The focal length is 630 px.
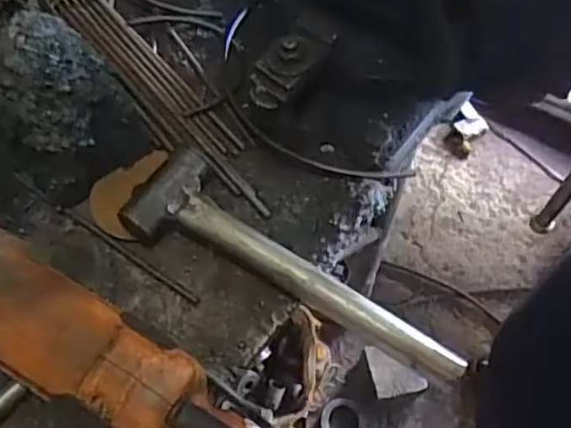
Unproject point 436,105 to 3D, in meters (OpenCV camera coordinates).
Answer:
(0.114, -0.082, 0.470)

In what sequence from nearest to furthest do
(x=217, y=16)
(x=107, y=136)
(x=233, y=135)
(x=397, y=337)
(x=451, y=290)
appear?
(x=397, y=337)
(x=107, y=136)
(x=233, y=135)
(x=217, y=16)
(x=451, y=290)

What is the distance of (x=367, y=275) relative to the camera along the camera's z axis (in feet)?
3.62

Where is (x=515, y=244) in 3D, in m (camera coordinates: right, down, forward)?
(0.510, 0.066, 1.393)

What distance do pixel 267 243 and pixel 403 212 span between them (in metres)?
1.04

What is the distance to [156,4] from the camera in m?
0.53

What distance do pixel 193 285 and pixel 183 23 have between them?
9.22 inches

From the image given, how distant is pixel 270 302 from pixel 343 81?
16.8cm

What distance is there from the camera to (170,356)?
342 mm

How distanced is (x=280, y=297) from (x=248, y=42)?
220 mm

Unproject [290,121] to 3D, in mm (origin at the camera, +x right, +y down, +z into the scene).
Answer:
(4, -72, 483)

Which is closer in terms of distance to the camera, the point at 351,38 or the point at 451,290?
the point at 351,38

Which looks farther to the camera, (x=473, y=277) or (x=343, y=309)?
(x=473, y=277)

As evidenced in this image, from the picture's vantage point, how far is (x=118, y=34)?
1.666 feet

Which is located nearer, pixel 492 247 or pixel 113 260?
pixel 113 260

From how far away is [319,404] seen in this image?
3.941 ft

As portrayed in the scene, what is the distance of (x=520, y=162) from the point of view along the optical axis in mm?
1472

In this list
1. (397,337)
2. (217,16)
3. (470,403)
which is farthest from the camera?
(470,403)

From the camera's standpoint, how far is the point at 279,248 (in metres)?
0.42

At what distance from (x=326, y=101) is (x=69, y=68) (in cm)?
18.3

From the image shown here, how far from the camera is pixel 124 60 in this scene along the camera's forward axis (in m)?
0.49

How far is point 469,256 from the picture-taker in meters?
1.38

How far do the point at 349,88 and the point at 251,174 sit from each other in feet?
0.32
